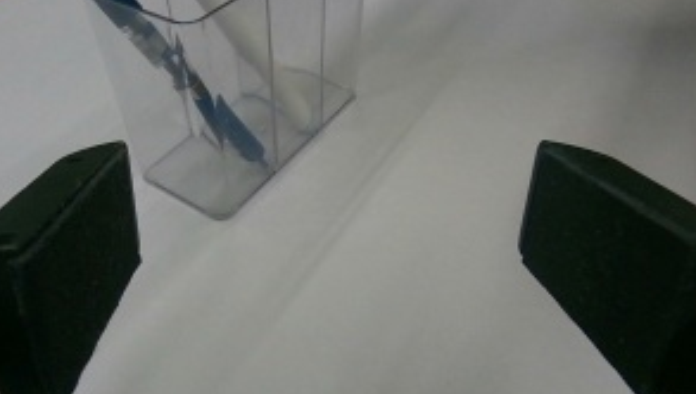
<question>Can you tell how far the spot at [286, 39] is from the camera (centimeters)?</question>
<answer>22 centimeters</answer>
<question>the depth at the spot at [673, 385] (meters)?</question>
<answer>0.08 meters</answer>
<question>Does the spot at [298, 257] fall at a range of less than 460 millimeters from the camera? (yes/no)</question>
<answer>Yes</answer>
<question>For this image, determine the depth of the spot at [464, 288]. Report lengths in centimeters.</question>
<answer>22 centimeters</answer>
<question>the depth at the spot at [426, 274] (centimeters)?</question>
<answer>23 centimeters</answer>
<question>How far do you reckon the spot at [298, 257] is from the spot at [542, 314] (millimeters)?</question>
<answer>103 millimeters</answer>
